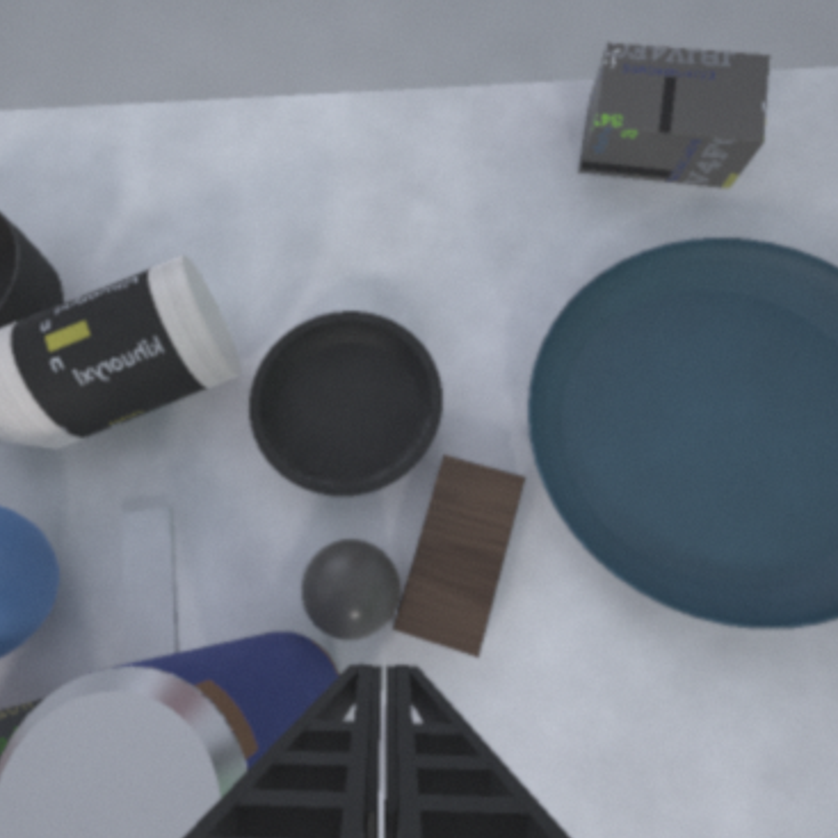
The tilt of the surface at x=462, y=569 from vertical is 90 degrees.
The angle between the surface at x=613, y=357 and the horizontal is 0 degrees.
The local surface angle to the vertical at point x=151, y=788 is 90 degrees.
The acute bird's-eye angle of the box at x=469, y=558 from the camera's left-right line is 74 degrees.
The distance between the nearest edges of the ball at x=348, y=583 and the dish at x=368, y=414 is 0.019 m.
